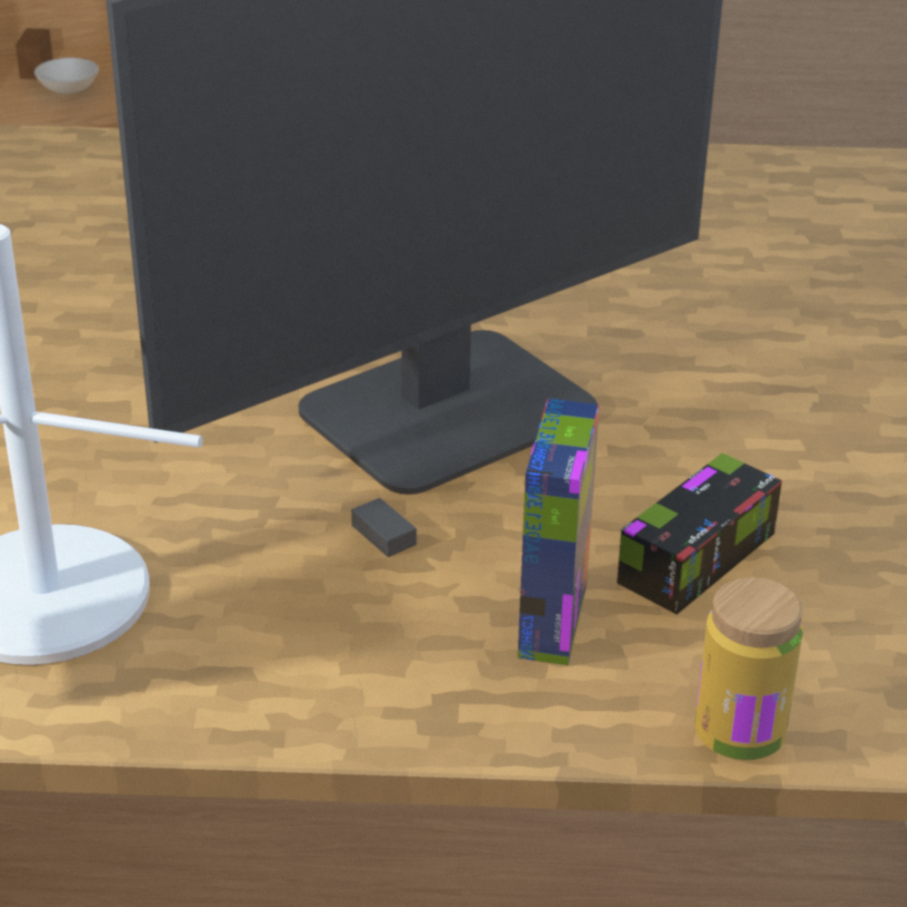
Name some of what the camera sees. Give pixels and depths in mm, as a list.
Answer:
- jar (748, 668): 1165 mm

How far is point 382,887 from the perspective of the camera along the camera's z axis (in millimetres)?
2044

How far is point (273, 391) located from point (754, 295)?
542mm

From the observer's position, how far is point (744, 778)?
1204mm

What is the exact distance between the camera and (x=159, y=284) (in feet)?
4.28

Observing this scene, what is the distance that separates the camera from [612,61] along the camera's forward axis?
58.13 inches

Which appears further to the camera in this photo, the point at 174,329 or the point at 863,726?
the point at 174,329

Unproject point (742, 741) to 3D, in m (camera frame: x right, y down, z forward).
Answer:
(0.192, 0.191, 1.201)

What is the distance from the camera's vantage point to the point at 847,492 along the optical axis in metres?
1.47

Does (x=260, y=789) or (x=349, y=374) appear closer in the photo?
(x=260, y=789)

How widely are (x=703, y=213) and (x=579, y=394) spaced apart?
1.284 ft

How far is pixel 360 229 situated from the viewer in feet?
4.58

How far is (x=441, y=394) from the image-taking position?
1555 millimetres

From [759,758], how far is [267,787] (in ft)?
1.08

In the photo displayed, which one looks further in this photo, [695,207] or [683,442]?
[695,207]

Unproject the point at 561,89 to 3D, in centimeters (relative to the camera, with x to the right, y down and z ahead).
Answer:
(8.7, -29.3, 145.7)

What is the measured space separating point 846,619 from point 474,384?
40.7 cm

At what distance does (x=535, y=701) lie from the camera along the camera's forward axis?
126.3 cm
